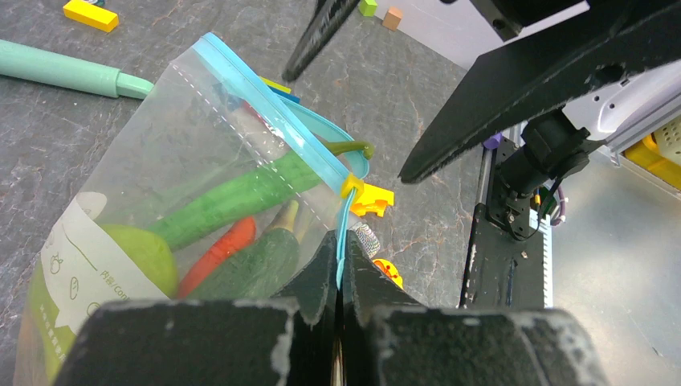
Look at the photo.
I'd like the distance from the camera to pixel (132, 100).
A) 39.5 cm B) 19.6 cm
A
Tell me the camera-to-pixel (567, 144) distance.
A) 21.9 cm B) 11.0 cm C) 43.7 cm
C
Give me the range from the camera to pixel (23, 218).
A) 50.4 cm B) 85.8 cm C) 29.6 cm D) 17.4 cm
C
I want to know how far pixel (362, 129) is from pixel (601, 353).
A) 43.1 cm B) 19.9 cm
A
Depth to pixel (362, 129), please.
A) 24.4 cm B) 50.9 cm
B
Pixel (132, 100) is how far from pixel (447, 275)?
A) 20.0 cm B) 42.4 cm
B
